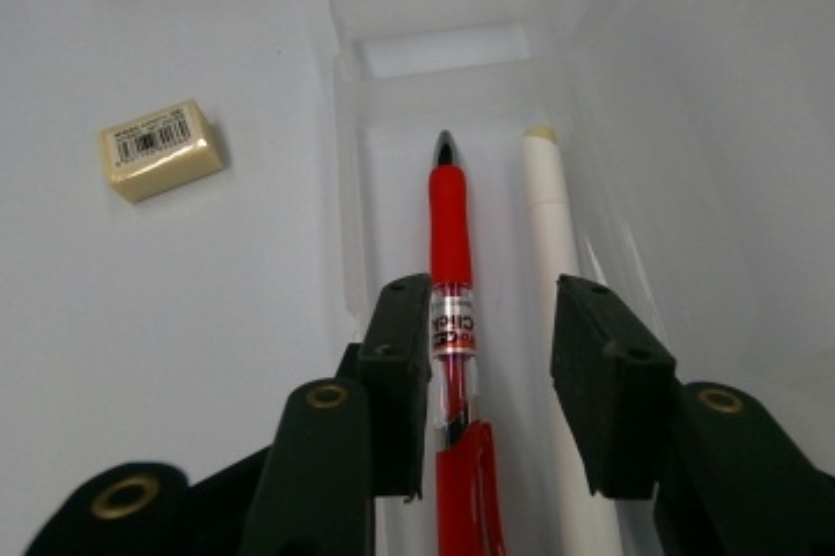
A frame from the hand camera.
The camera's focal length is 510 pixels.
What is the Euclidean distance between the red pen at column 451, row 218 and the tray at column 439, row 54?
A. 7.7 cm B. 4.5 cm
A.
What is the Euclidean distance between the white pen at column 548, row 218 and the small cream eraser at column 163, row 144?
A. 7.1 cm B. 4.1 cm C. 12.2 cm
C.
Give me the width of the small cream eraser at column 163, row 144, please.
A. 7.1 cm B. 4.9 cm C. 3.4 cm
C.
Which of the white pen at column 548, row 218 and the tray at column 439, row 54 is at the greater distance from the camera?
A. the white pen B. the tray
B.
